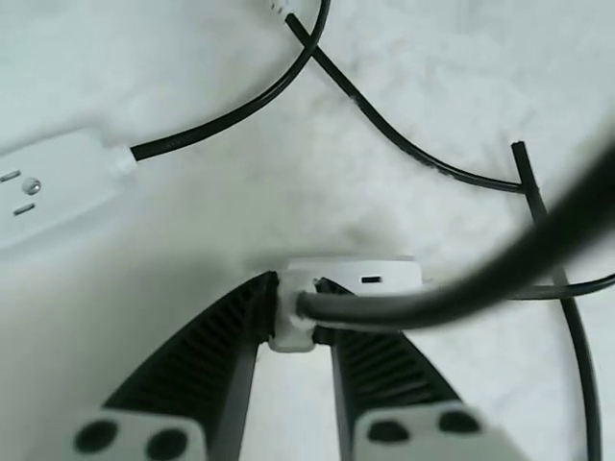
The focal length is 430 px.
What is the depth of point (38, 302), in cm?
14.3
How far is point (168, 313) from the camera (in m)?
0.148
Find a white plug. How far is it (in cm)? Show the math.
Pixel: (61, 177)
Edges: (43, 141), (72, 218)
Size in pixels = sqrt((72 - 43)^2 + (218 - 141)^2) = 82 px
Actual size ≈ 2.7 cm
Distance = focal length * actual size / size in pixels = 430 * 2.7 / 82 = 14.2 cm
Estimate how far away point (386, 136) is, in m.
0.167
